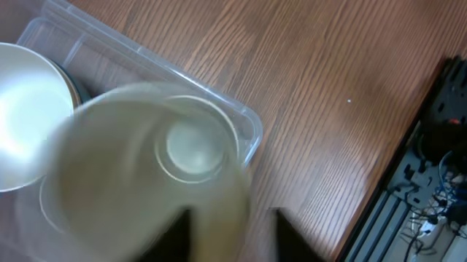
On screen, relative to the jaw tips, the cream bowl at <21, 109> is higher.
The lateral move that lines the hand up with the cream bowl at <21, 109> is 11 inches left.
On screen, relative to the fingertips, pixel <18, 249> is lower.
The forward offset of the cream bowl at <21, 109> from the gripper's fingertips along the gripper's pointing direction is 9 inches.
